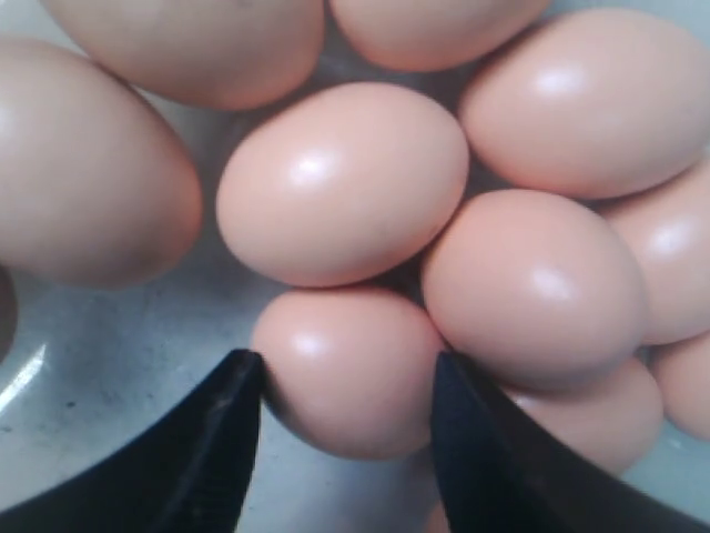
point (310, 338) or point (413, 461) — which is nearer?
point (310, 338)

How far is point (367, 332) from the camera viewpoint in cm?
11.4

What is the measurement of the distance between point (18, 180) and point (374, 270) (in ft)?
0.208

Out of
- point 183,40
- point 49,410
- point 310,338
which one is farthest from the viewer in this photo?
point 49,410

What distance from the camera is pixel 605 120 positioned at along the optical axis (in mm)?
106

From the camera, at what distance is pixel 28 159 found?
88mm

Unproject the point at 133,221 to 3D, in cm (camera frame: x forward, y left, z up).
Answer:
(9.8, 3.9, 0.4)

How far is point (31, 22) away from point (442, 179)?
0.318ft

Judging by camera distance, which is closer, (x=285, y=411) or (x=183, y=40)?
(x=183, y=40)

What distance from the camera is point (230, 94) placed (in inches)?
4.00

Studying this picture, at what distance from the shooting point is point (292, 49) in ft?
0.323

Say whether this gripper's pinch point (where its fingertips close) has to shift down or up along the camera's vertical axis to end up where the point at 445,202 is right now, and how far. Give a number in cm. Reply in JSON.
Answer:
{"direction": "up", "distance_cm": 4.0}

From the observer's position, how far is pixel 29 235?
0.092m

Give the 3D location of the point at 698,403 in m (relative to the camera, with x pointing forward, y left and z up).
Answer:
(0.136, -0.085, -0.040)

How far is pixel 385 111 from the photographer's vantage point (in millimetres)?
103

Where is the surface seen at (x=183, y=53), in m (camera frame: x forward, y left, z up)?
(0.091, 0.028, 0.031)

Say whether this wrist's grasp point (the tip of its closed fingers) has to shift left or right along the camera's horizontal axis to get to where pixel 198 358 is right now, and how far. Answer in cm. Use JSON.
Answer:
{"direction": "left", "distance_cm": 4.2}

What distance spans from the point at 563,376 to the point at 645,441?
0.038m

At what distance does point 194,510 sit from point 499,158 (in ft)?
0.292

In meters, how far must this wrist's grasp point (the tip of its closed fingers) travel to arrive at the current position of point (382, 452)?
0.015

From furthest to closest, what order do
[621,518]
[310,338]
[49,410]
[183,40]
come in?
[49,410] → [310,338] → [183,40] → [621,518]

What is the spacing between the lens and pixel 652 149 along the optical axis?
108mm

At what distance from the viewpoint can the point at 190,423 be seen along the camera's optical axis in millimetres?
85

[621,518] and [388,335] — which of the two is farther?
[388,335]

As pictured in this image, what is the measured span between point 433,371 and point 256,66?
72 millimetres

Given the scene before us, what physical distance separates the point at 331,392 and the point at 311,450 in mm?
63

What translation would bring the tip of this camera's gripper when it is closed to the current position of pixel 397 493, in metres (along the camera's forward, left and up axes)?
(0.052, -0.014, -0.046)
